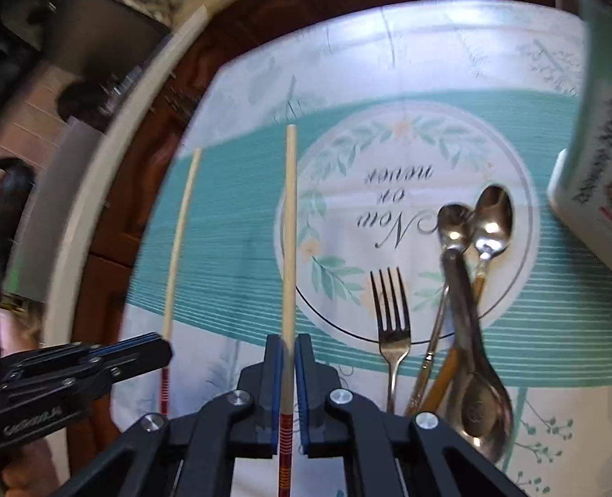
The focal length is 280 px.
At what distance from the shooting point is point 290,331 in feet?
0.386

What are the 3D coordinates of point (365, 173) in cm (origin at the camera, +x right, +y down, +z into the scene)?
(4.4, -5.6, 20.0)

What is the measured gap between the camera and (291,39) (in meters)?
0.360

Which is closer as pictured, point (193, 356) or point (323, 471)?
point (323, 471)

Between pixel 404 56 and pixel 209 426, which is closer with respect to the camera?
pixel 209 426

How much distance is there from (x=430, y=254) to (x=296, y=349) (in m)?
0.099

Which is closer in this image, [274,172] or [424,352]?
[424,352]

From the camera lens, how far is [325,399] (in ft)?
0.249

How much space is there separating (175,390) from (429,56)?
41.1 cm

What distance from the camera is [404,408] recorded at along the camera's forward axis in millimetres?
130

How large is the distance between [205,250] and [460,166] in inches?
9.17

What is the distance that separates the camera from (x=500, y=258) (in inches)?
5.23

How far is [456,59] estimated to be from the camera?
0.634 feet

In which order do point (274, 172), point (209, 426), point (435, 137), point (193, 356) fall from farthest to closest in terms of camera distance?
1. point (274, 172)
2. point (193, 356)
3. point (435, 137)
4. point (209, 426)

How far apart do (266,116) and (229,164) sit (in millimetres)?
71

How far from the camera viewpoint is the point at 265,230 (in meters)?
0.230

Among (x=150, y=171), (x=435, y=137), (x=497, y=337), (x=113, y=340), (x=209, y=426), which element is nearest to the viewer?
(x=209, y=426)

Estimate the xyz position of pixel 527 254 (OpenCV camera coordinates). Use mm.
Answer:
(129, 1, 124)

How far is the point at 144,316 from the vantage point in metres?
0.284

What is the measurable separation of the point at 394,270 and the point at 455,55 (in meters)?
0.226

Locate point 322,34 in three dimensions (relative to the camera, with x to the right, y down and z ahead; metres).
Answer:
(0.030, -0.312, 0.319)

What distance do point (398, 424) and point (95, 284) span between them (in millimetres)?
486

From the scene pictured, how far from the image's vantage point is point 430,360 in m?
0.132
